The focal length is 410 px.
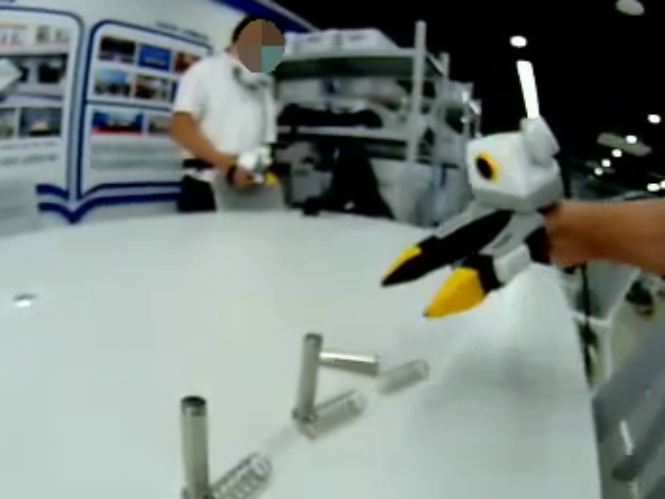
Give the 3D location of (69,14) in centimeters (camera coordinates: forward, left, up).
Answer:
(164.3, 136.2, 142.2)

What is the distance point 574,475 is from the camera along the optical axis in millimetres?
208

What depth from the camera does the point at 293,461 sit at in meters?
0.202

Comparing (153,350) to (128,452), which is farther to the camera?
(153,350)

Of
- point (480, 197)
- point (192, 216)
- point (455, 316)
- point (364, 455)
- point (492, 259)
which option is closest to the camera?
point (364, 455)

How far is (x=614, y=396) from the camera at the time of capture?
0.969ft

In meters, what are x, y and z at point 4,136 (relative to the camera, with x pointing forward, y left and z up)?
(1.511, 1.599, 0.681)

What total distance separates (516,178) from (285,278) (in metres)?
0.385

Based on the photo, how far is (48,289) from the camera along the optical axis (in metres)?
0.430

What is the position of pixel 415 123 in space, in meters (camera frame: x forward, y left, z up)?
(2.097, -0.453, 0.691)

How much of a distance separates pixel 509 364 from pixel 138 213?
2430mm

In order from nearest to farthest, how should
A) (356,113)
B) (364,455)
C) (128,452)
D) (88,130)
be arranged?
(128,452) → (364,455) → (88,130) → (356,113)

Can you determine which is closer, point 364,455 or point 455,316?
point 364,455

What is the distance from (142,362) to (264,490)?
16.8 centimetres

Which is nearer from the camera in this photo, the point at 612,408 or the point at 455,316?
the point at 612,408

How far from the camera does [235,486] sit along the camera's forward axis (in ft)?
0.562

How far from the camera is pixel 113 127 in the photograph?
6.864ft

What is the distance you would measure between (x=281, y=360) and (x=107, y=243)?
0.597 metres

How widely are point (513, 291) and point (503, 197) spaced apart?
1.579 ft

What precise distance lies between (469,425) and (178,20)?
2.864 meters

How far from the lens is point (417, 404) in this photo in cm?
28.4

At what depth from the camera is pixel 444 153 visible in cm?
279.9

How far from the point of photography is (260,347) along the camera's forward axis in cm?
35.1
